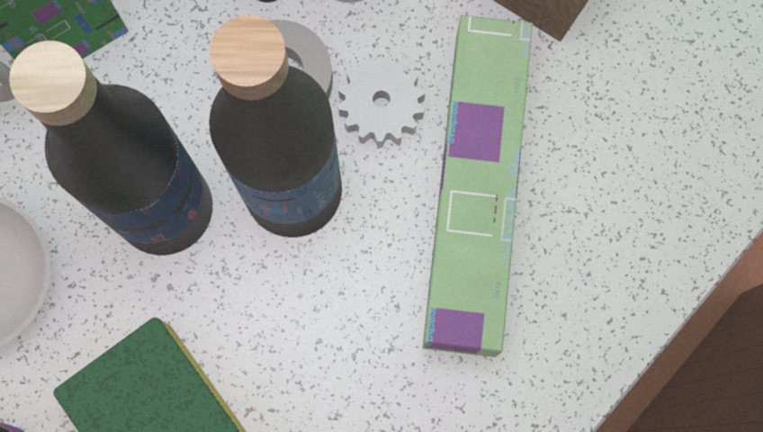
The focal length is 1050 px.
Checking: how far is pixel (543, 170) from my camera right now? Reply in plain English.
=> 25.5 inches from the camera.
Find the distance between the gear seen at (374, 89) and the camera. Reply in plain English.
=> It's roughly 25.3 inches from the lens.
Judging from the image, how far is the box seen at (479, 188) from the bottle seen at (273, 130)? Reply in plain English.
=> Around 6.8 inches, point to point.
I want to know how far the bottle seen at (273, 130) is from the camera. Reply in plain English.
=> The camera is 18.5 inches from the bottle seen at (273, 130).
distance from pixel (111, 120) to the gear seen at (374, 89)? Reply in plain English.
=> 8.7 inches or so.
what's the real distance pixel (671, 337) to pixel (543, 170)
Reply in plain English.
=> Roughly 5.0 inches.
How much larger is the depth of pixel (437, 273) than that of pixel (111, 164)? Reply in plain English.
=> Estimated 4.6 inches.
